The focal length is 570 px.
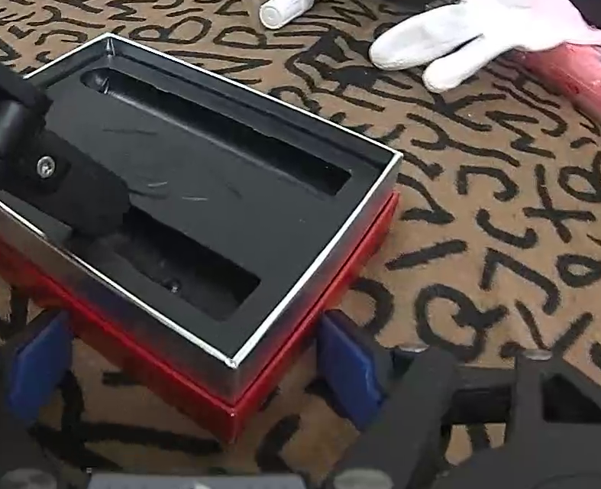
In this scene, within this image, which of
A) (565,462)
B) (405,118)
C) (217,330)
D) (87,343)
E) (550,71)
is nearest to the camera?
(565,462)

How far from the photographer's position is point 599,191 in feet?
0.795

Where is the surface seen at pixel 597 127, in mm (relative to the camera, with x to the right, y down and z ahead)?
(170, -60, 285)

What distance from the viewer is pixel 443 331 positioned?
0.588ft

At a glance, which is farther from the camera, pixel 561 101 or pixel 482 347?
pixel 561 101

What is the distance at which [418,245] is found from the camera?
0.206 metres

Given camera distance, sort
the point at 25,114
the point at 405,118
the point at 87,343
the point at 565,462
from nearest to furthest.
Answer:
the point at 565,462 → the point at 25,114 → the point at 87,343 → the point at 405,118

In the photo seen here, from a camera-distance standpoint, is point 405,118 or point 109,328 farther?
point 405,118

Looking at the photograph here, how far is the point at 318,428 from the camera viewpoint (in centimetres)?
15.1

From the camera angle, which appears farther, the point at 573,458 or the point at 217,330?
the point at 217,330

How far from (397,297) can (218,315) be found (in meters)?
0.074

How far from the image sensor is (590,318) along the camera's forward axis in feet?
0.619

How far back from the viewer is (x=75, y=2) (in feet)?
1.131

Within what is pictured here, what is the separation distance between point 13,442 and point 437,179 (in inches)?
8.00

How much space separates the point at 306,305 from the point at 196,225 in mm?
35

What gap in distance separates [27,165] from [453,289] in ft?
0.478

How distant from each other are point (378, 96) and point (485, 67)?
8.4cm

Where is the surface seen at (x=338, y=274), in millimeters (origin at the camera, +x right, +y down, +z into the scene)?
(10, 8, 154)

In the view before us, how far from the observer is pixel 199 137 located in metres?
0.177

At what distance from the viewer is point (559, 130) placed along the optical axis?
27.7 centimetres

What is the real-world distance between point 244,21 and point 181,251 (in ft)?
0.778

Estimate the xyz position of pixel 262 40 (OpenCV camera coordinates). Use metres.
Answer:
(-0.020, -0.119, 0.319)

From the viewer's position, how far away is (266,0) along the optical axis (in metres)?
0.337
